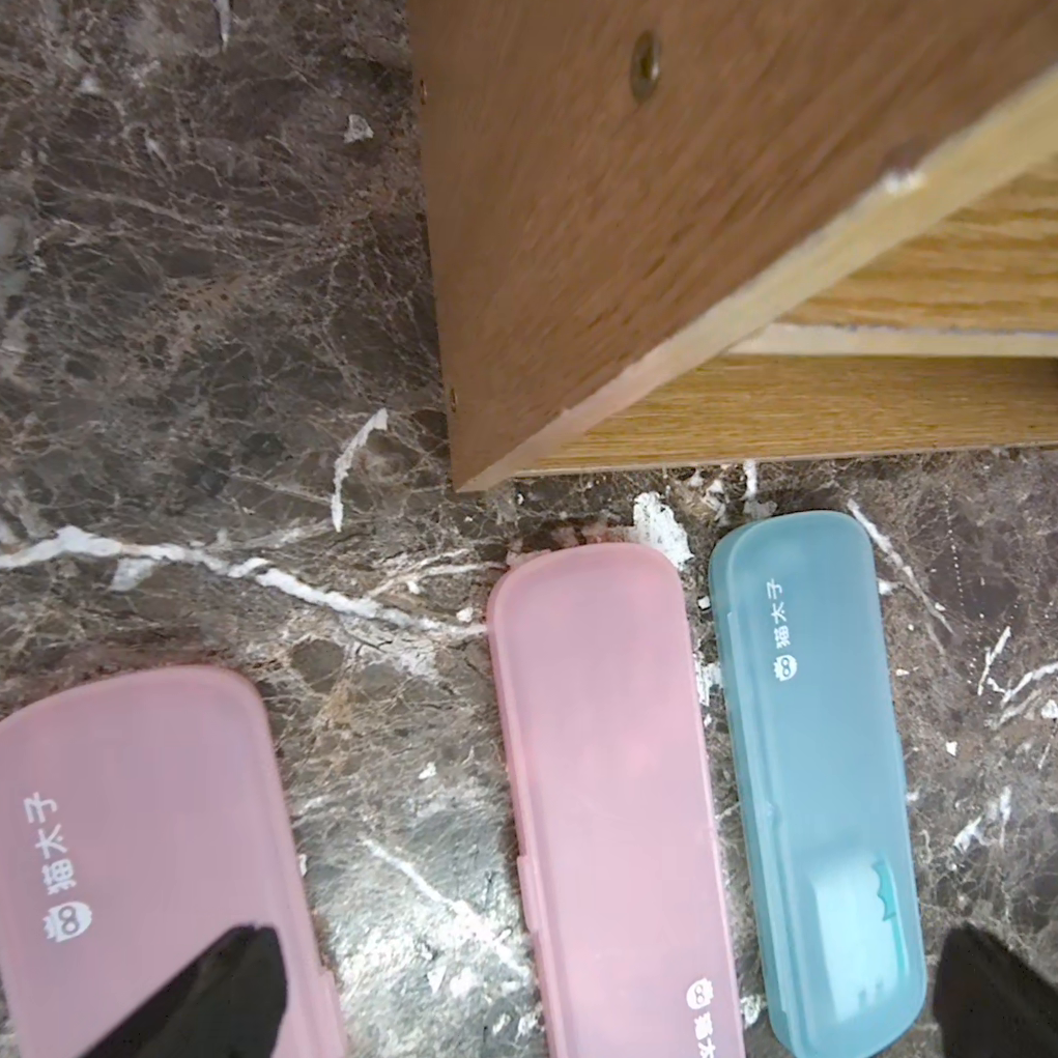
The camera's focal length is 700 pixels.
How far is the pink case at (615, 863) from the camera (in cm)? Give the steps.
Actual size ~ 7.7 cm
Opposite edges: (519, 876), (717, 850)
Size in the image = sqrt((717 - 519)**2 + (876 - 850)**2) = 200 px
Depth = focal length * actual size / size in the image = 700 * 7.7 / 200 = 26.9 cm
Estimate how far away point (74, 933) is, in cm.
18.9
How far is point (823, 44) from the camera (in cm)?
7.0
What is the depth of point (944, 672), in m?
0.336
